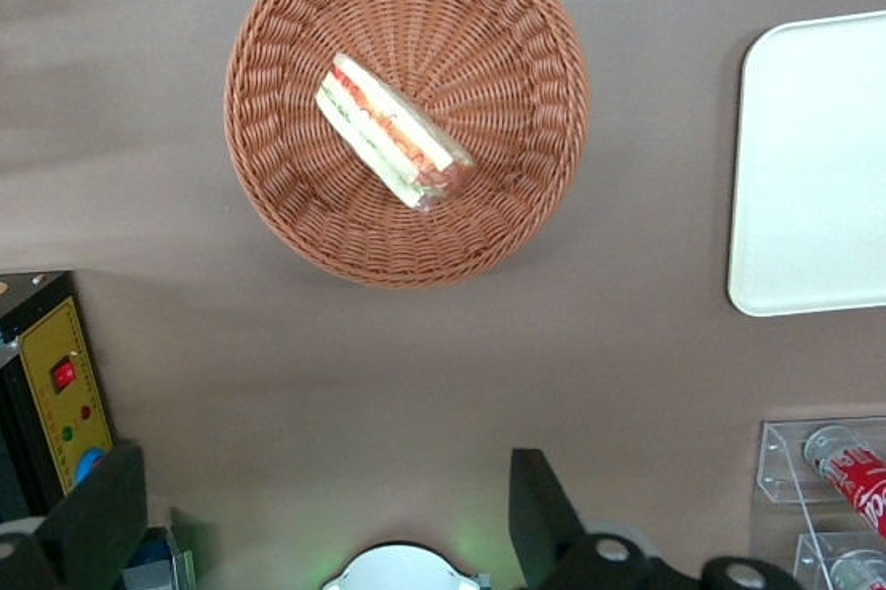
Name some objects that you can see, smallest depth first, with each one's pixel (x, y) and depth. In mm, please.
1. wrapped bread: [418, 160]; 446 mm
2. white tray: [810, 221]; 565 mm
3. red soda can: [837, 453]; 609 mm

